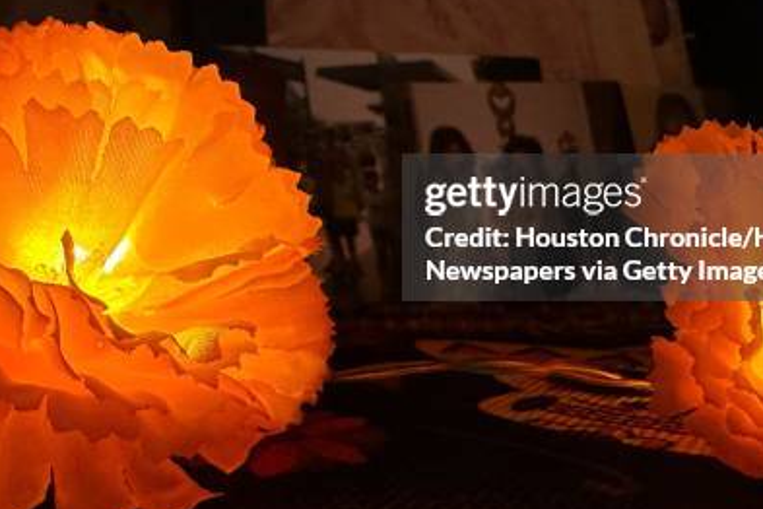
The camera sees the smaller photograph at (344,148) at a depth of 19in.
How much farther the spot at pixel (350,179) is than the spot at pixel (732,160) from the camera: 7in.
Of the spot at pixel (160,189) and the spot at pixel (298,20), the shallower in depth is the spot at pixel (160,189).
Measured point to point, the smaller photograph at (344,148) and the spot at pixel (298,20) are 2in apart.
The distance from the spot at pixel (160,189) to the spot at pixel (350,179) is 9in.
